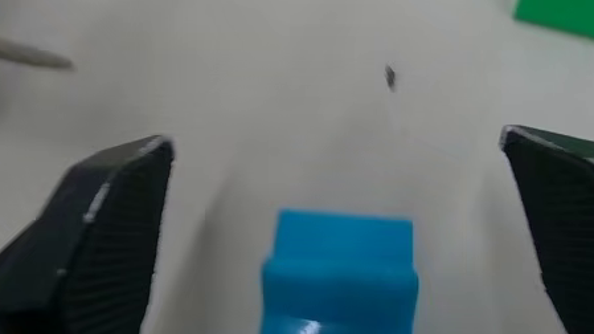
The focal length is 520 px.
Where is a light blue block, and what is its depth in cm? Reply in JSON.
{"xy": [339, 298], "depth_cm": 10.1}
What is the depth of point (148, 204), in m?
0.087
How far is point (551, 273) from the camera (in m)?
0.085
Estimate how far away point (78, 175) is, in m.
0.075
